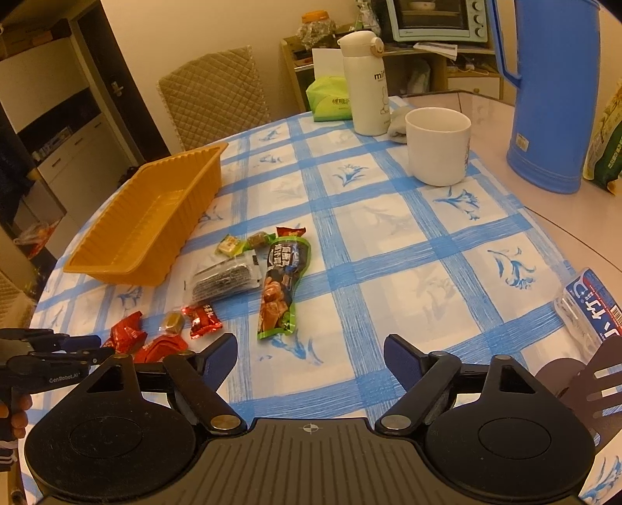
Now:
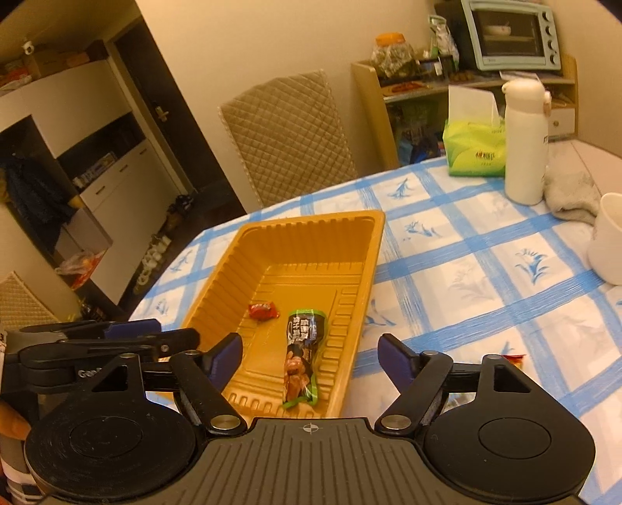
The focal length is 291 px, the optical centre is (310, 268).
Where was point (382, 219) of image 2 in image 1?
[224, 147]
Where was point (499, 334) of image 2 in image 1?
[296, 219]
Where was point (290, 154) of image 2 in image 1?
[217, 121]
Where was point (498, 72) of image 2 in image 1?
[414, 43]
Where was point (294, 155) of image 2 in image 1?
[220, 121]
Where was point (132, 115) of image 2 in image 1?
[89, 91]
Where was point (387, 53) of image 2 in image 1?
[309, 28]
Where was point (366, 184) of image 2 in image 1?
[248, 134]
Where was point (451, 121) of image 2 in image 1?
[317, 77]
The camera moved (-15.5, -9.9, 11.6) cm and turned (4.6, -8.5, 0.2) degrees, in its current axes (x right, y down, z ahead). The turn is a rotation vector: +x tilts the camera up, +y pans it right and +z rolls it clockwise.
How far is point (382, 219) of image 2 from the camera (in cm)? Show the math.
Match in image 1: (224, 147)
Lens distortion: too large to triangulate
Depth by eye ≈ 32.8 cm
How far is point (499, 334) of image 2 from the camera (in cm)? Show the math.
Match in image 1: (296, 219)
Lens distortion: too large to triangulate
Depth by eye ≈ 24.4 cm
